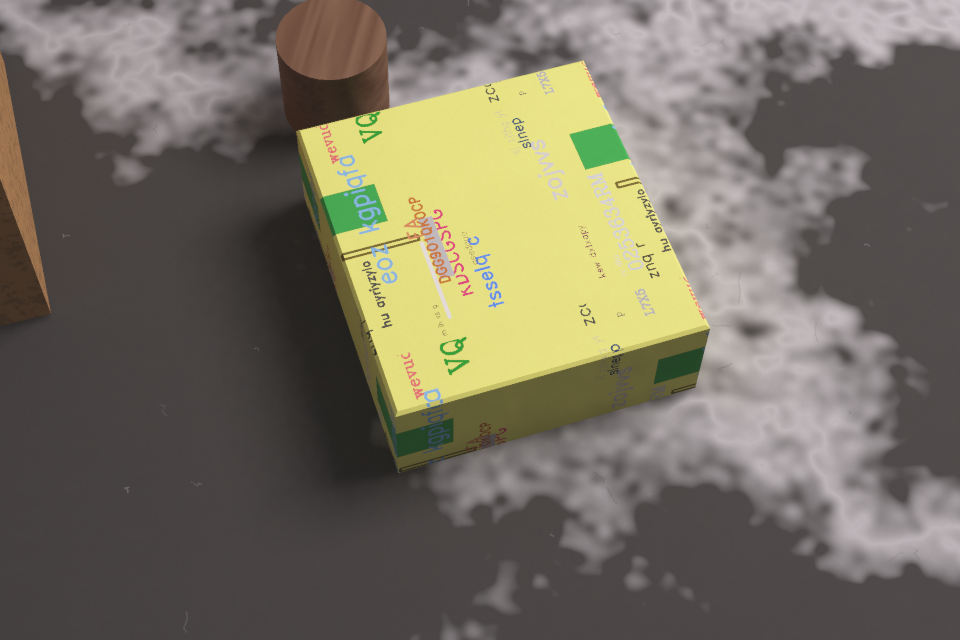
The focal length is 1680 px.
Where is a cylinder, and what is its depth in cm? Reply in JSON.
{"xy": [332, 62], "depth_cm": 42.6}
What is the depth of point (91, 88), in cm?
45.5
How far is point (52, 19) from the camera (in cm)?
46.8
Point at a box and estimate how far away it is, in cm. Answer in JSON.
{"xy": [498, 264], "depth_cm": 39.2}
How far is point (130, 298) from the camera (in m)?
0.419
